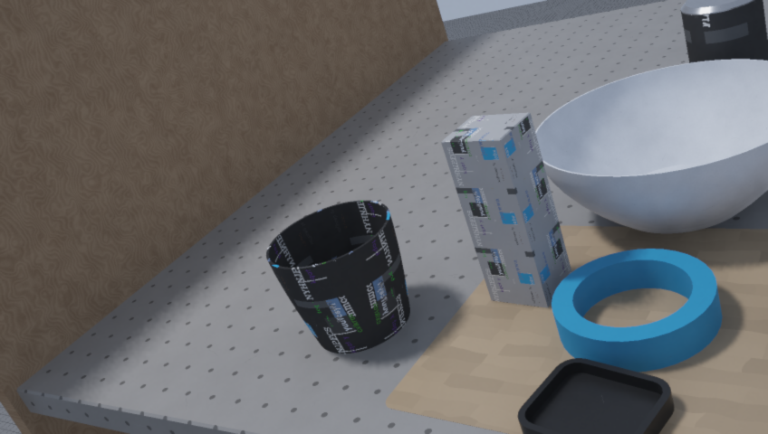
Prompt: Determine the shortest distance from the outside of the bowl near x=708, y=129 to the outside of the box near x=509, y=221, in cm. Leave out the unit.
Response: 2

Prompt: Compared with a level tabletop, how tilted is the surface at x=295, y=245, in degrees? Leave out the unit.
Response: 85

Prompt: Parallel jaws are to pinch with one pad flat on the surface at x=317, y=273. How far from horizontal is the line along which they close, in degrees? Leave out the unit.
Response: 3

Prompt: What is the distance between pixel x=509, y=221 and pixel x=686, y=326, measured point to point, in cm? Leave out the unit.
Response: 14

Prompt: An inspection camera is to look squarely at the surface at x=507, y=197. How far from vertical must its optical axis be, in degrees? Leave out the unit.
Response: 90

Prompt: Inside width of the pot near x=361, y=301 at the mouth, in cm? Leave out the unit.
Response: 10

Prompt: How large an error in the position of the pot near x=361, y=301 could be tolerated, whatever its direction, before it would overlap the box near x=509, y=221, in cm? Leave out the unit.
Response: 6

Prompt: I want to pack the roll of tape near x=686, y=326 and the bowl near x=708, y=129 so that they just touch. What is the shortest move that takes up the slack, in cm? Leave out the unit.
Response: 3

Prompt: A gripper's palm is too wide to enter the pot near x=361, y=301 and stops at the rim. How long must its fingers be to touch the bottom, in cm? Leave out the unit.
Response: 8

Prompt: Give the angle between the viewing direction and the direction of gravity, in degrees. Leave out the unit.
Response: 66

